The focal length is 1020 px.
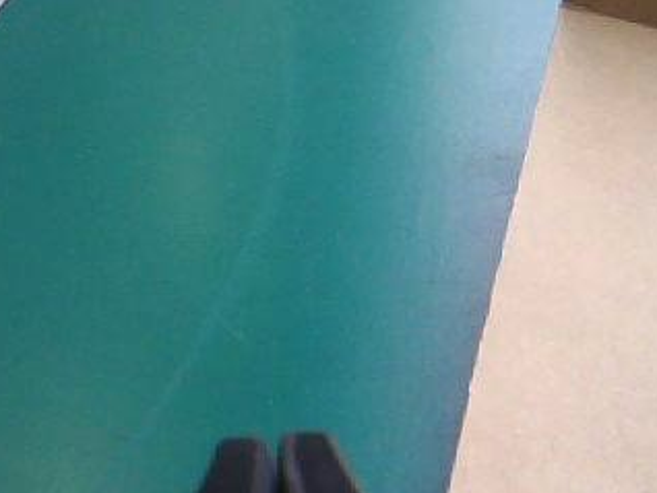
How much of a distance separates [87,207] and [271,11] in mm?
190

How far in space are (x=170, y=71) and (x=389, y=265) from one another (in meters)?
0.189

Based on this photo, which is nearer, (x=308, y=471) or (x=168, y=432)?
(x=308, y=471)

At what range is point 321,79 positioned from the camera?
51.3 cm

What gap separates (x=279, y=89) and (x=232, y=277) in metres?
0.140

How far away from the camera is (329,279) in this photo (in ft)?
1.310

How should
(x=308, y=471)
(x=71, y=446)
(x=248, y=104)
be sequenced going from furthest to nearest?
1. (x=248, y=104)
2. (x=71, y=446)
3. (x=308, y=471)

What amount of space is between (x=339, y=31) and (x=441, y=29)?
5.3cm

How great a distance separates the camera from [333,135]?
0.475m

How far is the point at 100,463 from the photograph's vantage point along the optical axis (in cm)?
33.4

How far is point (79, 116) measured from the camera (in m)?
0.497

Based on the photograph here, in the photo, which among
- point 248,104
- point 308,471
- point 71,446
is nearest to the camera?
point 308,471

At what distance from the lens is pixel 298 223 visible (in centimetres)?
42.6

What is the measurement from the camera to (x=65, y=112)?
1.643 ft

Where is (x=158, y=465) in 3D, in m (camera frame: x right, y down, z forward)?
(-0.056, 0.072, 0.333)

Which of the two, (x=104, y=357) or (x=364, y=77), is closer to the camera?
(x=104, y=357)

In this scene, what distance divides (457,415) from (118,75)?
276mm

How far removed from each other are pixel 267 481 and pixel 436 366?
264 mm

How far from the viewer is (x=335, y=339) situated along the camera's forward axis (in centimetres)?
37.4

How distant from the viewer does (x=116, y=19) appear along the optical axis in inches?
22.54

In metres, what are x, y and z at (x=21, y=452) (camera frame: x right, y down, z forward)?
(-0.103, 0.070, 0.338)

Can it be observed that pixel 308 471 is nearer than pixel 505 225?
Yes

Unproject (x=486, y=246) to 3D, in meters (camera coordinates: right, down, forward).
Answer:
(0.063, 0.000, 0.411)
